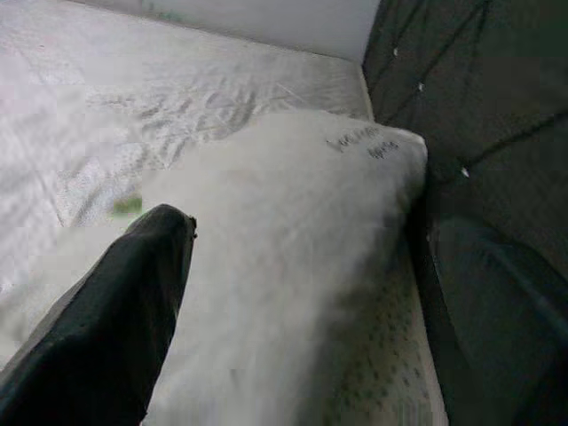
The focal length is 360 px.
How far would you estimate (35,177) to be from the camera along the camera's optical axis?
566 millimetres

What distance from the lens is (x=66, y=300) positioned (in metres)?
0.060

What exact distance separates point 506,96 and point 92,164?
0.609 metres

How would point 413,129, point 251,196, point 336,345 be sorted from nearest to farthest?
point 336,345 < point 251,196 < point 413,129

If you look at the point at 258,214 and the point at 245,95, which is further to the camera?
the point at 245,95

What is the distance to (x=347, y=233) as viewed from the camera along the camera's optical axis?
14.59 inches

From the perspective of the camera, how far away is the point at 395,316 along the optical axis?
0.475 meters

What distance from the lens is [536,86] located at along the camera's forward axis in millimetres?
350

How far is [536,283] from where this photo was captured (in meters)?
0.066

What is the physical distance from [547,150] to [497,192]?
0.226 ft

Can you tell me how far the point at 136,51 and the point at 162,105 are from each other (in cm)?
31.3

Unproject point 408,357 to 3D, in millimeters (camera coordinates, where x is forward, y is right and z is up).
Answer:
(436, 148, -177)

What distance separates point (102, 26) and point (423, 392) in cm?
126.2

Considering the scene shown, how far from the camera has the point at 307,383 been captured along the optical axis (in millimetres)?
267

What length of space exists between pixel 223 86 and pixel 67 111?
0.362m

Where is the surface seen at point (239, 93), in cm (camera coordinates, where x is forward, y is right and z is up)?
(90.9, -11.6, 29.3)

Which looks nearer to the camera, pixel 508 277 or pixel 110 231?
pixel 508 277

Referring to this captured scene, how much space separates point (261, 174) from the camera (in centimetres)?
39.4

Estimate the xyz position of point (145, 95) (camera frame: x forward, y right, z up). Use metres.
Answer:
(0.827, -0.320, 0.263)

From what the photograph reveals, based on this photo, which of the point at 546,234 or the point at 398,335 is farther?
the point at 398,335

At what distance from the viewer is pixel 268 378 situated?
25.8 cm

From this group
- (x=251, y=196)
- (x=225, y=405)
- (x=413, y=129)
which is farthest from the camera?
(x=413, y=129)

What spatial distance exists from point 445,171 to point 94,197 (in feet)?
1.700
